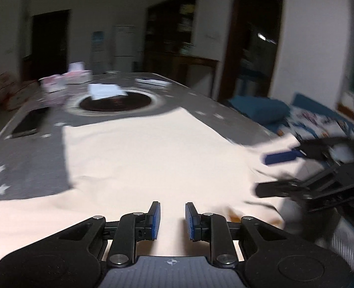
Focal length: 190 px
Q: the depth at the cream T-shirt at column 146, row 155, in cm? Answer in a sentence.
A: In this image, the depth of the cream T-shirt at column 146, row 155 is roughly 27.4 centimetres.
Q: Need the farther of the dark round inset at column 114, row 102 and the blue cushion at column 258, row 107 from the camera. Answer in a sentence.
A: As for the dark round inset at column 114, row 102 and the blue cushion at column 258, row 107, the farther away is the blue cushion.
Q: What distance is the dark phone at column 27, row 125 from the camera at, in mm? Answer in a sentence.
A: In camera coordinates, the dark phone at column 27, row 125 has a depth of 330 millimetres.
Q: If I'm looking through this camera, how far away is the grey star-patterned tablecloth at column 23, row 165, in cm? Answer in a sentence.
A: From the viewpoint of this photo, the grey star-patterned tablecloth at column 23, row 165 is 22.1 centimetres away.
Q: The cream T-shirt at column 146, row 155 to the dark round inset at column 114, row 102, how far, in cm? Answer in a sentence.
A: The dark round inset at column 114, row 102 lies at a distance from the cream T-shirt at column 146, row 155 of about 33.4 centimetres.
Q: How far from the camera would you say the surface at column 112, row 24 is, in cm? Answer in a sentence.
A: The surface at column 112, row 24 sits 380.4 centimetres from the camera.
